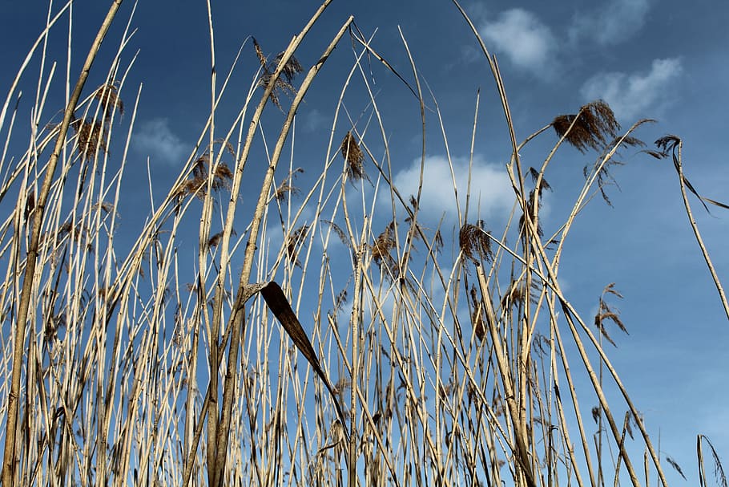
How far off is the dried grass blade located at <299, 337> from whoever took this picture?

Around 1.22 metres.

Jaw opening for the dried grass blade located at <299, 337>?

0.02 metres wide.

